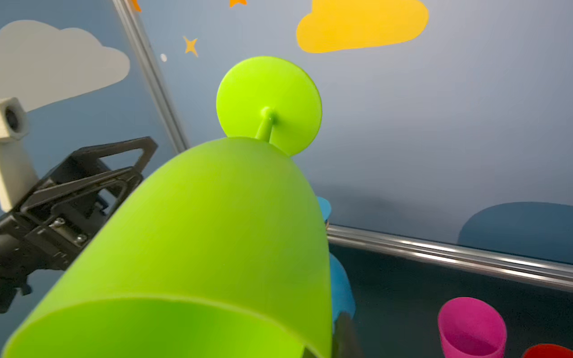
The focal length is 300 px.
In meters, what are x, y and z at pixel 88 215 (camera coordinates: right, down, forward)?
(-0.180, 0.030, 0.311)

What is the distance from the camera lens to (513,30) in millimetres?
402

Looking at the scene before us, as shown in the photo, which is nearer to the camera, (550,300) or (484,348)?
(484,348)

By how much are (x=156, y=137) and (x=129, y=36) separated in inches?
10.29

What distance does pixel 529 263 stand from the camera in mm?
530

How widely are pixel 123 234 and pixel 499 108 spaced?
0.568m

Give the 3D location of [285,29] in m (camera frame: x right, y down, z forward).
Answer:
(0.001, -0.290, 0.615)

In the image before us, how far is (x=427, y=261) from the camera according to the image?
0.698m

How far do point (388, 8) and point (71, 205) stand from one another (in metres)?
0.504

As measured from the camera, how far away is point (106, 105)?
83.1cm

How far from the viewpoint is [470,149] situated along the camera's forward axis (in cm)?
52.5

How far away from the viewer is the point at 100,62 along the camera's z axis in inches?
31.83

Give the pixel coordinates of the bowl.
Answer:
(194,283)

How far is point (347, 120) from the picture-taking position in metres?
0.640

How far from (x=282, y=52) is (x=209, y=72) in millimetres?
236

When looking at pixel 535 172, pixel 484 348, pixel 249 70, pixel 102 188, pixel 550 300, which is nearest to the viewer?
pixel 249 70

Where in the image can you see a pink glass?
[472,339]

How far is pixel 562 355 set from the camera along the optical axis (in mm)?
342

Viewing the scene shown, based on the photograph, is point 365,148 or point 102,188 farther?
point 365,148
